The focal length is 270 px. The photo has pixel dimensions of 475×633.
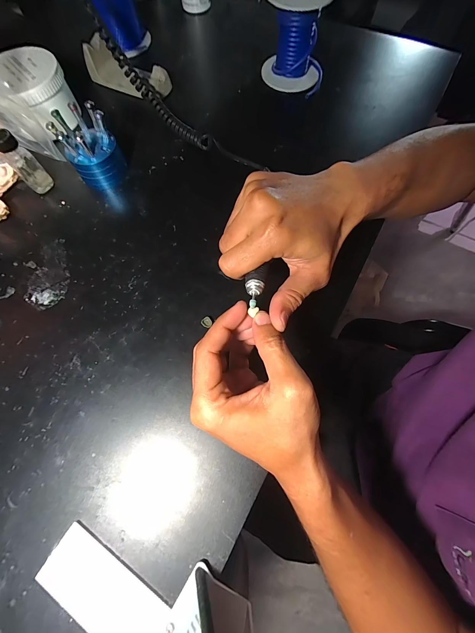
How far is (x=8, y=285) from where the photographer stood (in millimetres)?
297

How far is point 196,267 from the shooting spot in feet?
0.98

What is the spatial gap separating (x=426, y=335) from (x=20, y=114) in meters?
0.83

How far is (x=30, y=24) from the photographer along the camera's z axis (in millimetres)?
482

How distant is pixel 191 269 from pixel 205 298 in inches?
1.60

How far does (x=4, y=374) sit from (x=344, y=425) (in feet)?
1.55

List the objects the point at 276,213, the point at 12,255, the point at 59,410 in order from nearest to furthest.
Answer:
the point at 276,213, the point at 59,410, the point at 12,255

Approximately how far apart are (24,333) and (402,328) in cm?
74.9

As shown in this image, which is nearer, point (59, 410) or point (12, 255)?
point (59, 410)

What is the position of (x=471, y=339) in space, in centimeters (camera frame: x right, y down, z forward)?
(24.5, 2.5, 28.0)

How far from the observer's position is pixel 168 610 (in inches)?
7.74

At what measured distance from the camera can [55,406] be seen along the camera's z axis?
0.827 feet

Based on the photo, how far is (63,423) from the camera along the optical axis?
24.7cm

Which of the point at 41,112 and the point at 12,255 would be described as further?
the point at 41,112

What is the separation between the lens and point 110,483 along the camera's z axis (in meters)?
0.23

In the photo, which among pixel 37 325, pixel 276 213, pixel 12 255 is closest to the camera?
pixel 276 213

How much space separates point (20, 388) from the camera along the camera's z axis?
0.26m

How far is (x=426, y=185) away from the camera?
25.9 cm

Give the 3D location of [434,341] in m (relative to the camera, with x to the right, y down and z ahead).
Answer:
(0.472, 0.059, 0.641)

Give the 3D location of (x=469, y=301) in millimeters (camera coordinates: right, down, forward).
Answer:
(1015, -68, 1173)

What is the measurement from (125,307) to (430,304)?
1.31 metres

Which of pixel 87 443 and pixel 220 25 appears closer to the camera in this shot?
pixel 87 443

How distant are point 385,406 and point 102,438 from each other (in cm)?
42.9
